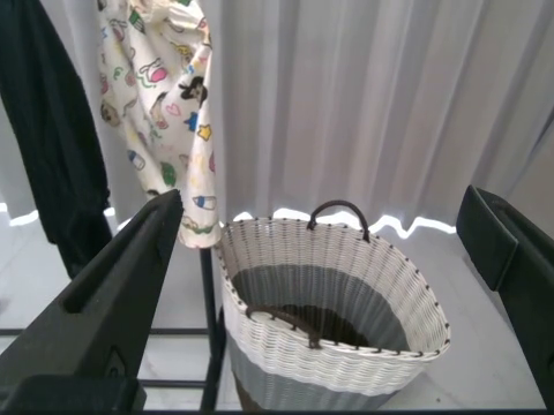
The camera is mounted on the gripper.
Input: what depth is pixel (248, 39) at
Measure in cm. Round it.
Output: About 126cm
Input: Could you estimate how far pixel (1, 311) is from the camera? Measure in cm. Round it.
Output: About 116cm
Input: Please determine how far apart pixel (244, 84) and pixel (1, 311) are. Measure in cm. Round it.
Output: About 107cm
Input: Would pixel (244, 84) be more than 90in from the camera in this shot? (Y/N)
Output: N
